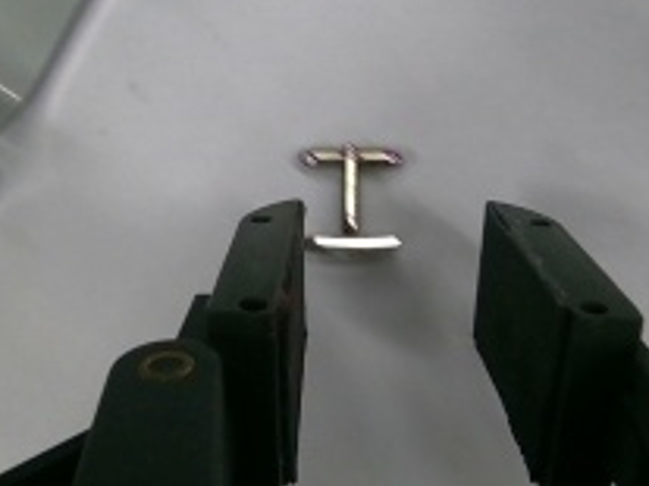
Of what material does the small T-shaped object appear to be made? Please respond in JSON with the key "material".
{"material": "metal"}

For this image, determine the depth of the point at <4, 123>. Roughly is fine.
About 0.12m

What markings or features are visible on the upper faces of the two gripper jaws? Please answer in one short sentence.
Each jaw has small round holes on its upper face.

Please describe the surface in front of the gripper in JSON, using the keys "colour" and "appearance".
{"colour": "light grey", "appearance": "plain and smooth"}

